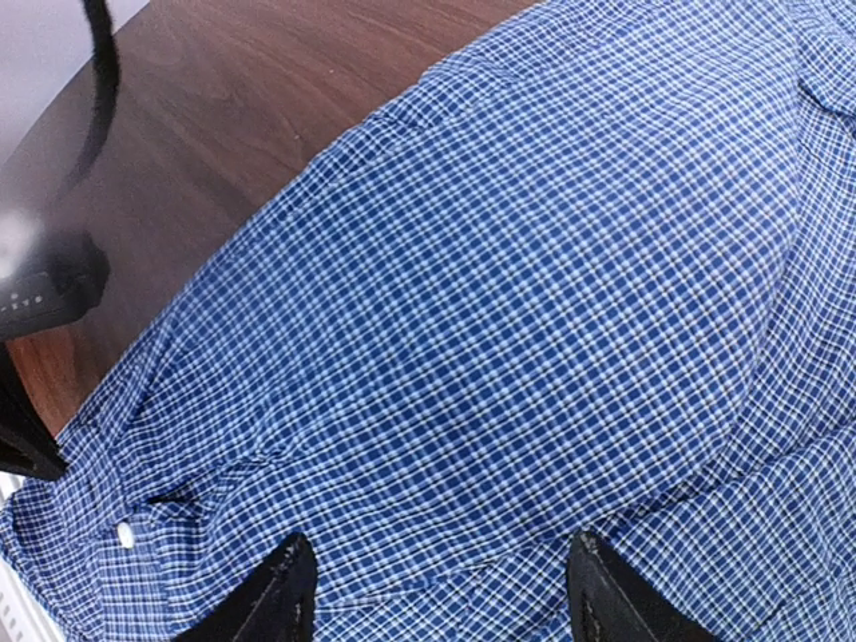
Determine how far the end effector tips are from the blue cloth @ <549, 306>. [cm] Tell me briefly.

Approximately 9.6 centimeters.

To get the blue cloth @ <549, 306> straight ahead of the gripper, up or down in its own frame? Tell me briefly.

Move up.

